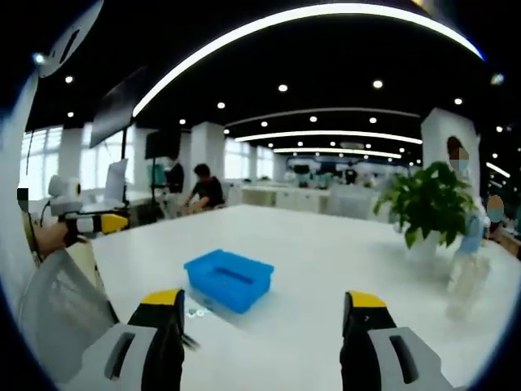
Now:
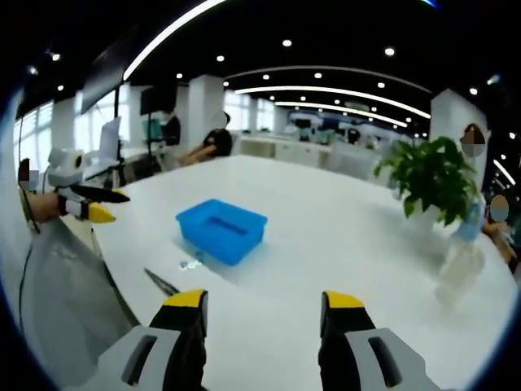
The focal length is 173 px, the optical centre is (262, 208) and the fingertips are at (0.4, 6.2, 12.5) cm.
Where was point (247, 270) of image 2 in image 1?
[257, 318]
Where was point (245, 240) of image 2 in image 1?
[253, 289]
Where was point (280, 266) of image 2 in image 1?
[289, 312]
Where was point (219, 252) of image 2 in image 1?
[227, 301]
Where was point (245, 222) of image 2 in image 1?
[252, 272]
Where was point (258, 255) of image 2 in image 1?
[266, 303]
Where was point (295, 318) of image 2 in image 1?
[307, 359]
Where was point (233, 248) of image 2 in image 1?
[241, 297]
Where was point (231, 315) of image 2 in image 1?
[244, 362]
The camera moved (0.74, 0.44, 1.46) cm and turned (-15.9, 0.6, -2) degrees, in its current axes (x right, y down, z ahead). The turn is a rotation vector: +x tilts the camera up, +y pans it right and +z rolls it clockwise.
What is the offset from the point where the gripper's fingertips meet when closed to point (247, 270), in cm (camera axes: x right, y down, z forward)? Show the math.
In image 1: (257, 318)
Lens distortion: too large to triangulate
Depth: about 29.7 cm
Right of the camera: about -2.7 cm
Down from the camera: about 11.1 cm
From the fingertips = (right, down, depth) - fingertips = (-2.7, 11.1, 29.7) - (0.4, 6.2, 12.5) = (-3.1, 4.9, 17.2) cm
Would closing now pinch that exact spot? no
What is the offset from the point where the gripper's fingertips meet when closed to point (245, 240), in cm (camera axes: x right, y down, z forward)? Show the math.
In image 1: (253, 289)
Lens distortion: small
With the camera's turn undone = (253, 289) rotated by (15.9, -0.6, 2) degrees = (250, 236)
Disparity in x = 250 - 245 = 5 px, too small to triangulate
Depth: about 30.1 cm
Right of the camera: about -3.1 cm
Down from the camera: about 5.7 cm
From the fingertips = (right, down, depth) - fingertips = (-3.1, 5.7, 30.1) - (0.4, 6.2, 12.5) = (-3.5, -0.5, 17.6) cm
Would closing now pinch that exact spot? no
